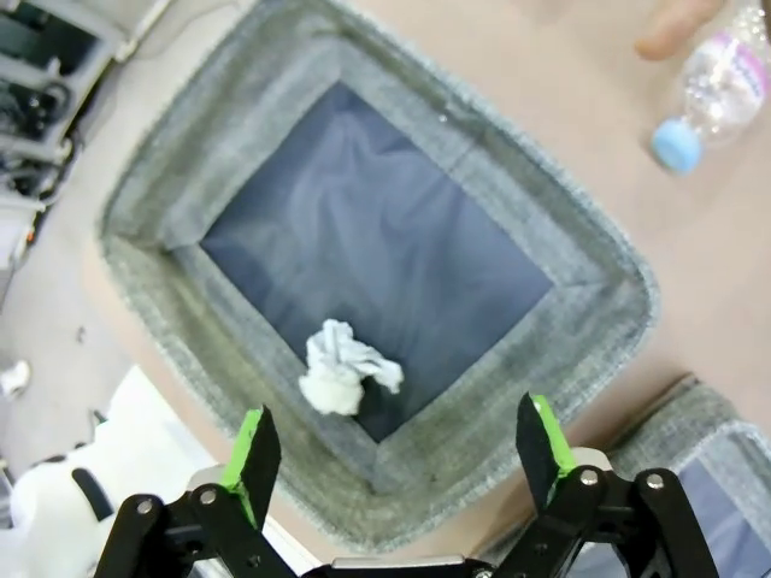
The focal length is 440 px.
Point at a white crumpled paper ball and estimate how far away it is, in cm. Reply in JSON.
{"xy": [343, 367], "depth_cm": 27.2}
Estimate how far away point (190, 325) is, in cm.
27.9
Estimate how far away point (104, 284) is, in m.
0.354
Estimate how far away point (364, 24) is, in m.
0.206
